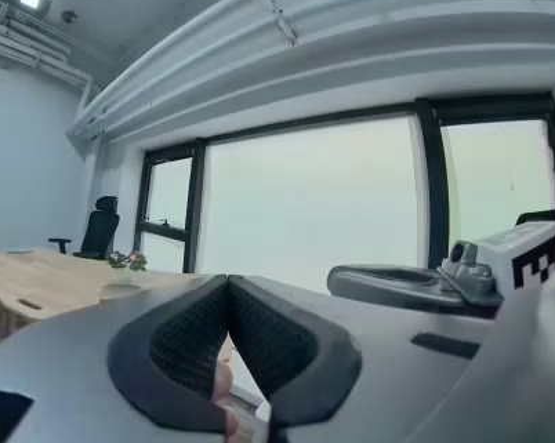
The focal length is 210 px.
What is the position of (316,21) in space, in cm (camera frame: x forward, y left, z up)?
(70.4, -24.1, 88.2)

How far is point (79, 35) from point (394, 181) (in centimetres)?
368.9

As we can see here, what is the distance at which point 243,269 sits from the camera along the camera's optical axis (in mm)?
1614

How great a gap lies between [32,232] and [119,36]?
2805 millimetres

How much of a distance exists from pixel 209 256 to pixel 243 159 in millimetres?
874

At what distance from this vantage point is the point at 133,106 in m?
1.29

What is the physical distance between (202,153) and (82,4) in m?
2.31

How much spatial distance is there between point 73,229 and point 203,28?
2992 mm

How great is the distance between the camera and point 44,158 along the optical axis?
1496mm

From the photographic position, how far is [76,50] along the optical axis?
1.27m

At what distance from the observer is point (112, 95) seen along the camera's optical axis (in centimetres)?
109.3

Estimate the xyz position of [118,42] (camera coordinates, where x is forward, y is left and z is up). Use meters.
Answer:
(1.493, 1.925, 2.253)

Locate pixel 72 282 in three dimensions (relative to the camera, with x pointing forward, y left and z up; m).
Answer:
(0.650, 0.868, -0.327)

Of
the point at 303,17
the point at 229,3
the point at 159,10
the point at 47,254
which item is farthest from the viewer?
the point at 159,10

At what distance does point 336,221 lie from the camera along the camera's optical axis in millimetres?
1358

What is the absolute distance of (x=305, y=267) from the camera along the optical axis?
143.8 centimetres

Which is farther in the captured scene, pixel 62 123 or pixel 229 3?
pixel 62 123

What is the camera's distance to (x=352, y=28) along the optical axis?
2.483ft

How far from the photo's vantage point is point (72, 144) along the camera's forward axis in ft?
5.93

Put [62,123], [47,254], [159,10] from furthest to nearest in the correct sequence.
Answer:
[62,123]
[159,10]
[47,254]

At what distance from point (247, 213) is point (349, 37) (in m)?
1.32

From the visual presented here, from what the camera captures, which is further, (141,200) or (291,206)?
(141,200)

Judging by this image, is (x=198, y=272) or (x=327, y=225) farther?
(x=198, y=272)
